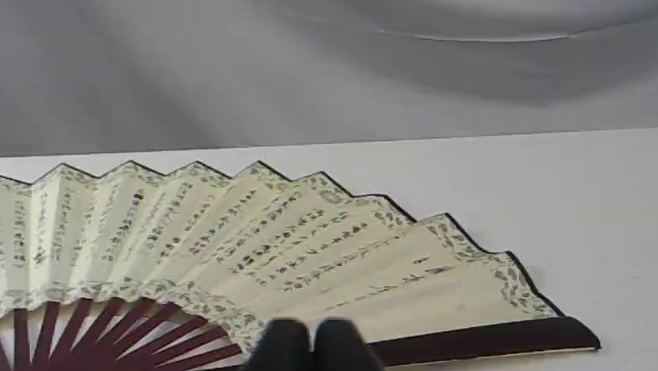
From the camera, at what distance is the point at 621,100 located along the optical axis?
1.36m

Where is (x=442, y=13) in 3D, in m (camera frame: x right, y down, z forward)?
(0.193, -0.293, 1.312)

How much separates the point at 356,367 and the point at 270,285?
1.287 ft

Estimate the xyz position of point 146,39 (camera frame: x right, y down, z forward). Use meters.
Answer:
(-0.318, -0.255, 1.333)

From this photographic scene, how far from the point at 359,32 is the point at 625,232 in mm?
845

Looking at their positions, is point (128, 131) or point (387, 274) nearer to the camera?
point (387, 274)

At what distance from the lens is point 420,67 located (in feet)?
4.41

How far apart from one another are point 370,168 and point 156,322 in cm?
26.3

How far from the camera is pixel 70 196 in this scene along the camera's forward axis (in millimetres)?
594

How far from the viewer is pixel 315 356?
10.1 cm

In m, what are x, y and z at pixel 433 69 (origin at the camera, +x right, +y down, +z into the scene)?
(0.183, -0.204, 1.347)

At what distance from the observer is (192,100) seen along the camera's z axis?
4.509 feet

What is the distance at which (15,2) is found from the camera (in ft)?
4.29

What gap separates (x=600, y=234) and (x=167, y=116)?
0.99 meters

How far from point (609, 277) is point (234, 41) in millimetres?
952

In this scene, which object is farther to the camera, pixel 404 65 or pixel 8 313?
pixel 404 65

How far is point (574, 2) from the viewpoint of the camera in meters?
1.30

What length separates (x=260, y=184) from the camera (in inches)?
23.96

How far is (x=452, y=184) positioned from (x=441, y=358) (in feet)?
0.73

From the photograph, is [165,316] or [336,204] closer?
[165,316]

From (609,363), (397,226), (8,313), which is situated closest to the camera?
(609,363)

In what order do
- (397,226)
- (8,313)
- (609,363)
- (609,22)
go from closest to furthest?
1. (609,363)
2. (8,313)
3. (397,226)
4. (609,22)

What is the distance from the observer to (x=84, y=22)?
1322 millimetres
